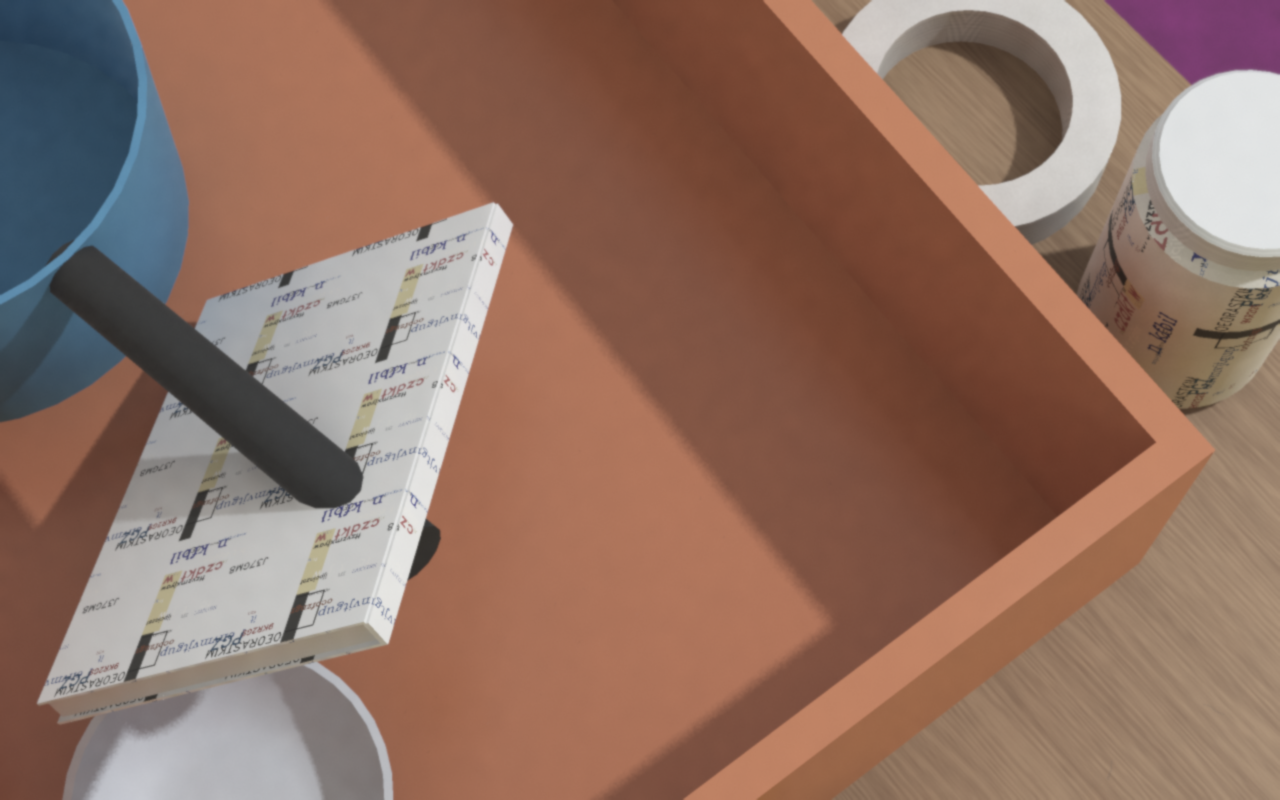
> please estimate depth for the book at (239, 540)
Approximately 29.3 in.
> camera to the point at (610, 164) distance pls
Approximately 35.6 in.
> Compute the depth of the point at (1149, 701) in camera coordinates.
Approximately 32.7 in.
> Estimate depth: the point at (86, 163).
Approximately 35.4 in.
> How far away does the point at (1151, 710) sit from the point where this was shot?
Approximately 32.7 in.
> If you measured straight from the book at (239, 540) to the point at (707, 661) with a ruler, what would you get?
Approximately 7.2 in.
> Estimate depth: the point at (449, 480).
Approximately 33.8 in.
